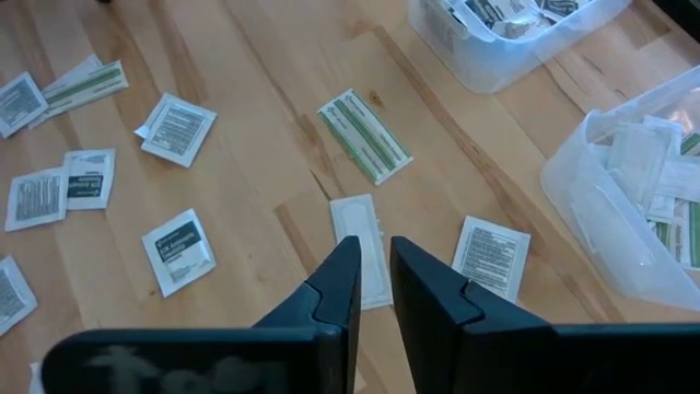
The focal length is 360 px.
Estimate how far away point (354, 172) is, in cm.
30.4
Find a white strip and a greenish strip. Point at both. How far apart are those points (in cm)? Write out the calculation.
White strip: pixel (353, 208), depth: about 29.4 cm
Greenish strip: pixel (365, 132), depth: about 31.1 cm
Offset across the image: about 6.6 cm
Depth offset = 31.1 - 29.4 = 1.7 cm
Straight-line distance = sqrt(offset across the image^2 + depth offset^2) = sqrt(6.6^2 + 1.7^2) = 6.8 cm
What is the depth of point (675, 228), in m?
0.26
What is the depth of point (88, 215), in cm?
30.8
